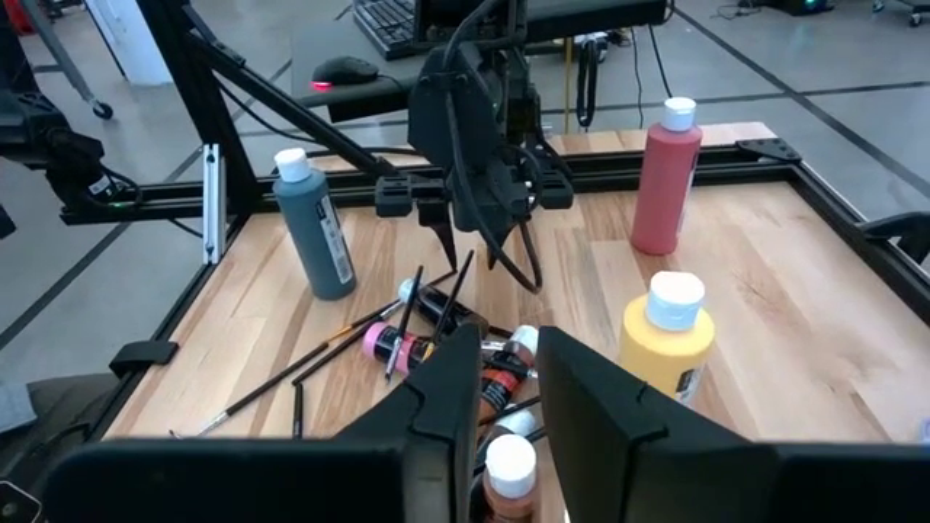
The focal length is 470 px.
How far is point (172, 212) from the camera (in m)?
0.68
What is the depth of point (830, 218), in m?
0.53
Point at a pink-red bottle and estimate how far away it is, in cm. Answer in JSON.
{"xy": [673, 138], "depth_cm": 44.2}
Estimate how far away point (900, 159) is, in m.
2.20
